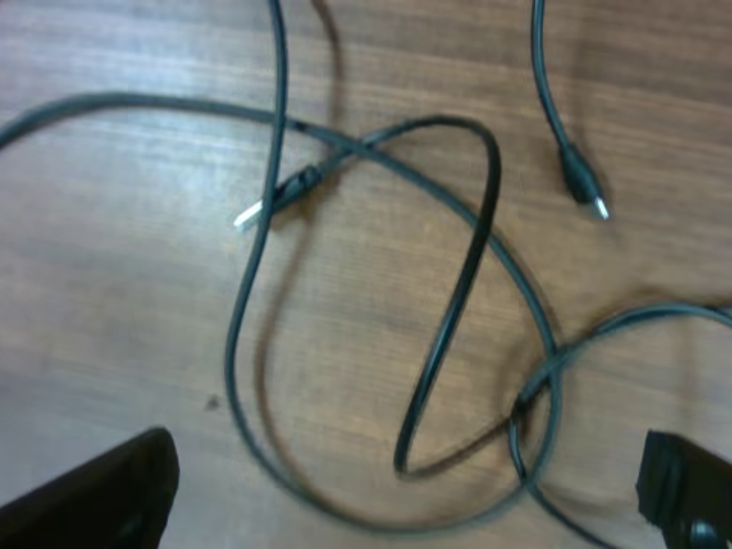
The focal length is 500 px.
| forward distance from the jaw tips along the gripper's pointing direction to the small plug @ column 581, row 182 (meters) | 0.10 |
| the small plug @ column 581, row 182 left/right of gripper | right |
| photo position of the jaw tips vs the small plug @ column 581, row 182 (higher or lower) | lower |
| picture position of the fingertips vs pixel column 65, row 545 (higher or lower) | higher |
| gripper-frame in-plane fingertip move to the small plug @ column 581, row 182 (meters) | right 0.06; up 0.03 |
